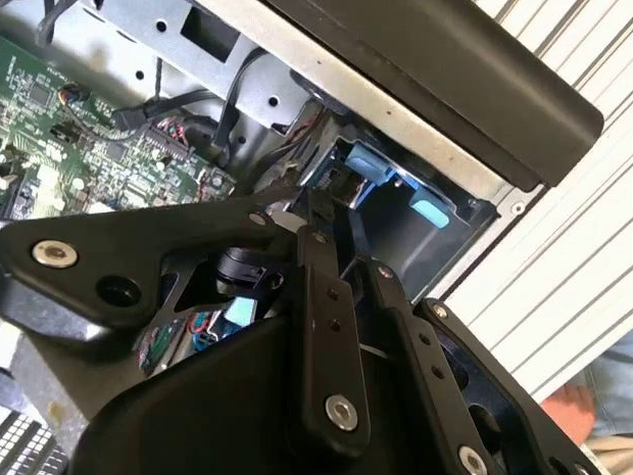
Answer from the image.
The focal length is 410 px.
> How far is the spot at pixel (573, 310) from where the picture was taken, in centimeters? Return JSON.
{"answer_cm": 37.3}
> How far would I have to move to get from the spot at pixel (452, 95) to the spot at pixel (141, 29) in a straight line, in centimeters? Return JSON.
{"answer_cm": 14.7}
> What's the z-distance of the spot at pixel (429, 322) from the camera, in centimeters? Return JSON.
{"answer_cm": 11.2}
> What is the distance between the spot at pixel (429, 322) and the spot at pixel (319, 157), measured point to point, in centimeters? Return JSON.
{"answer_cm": 7.9}
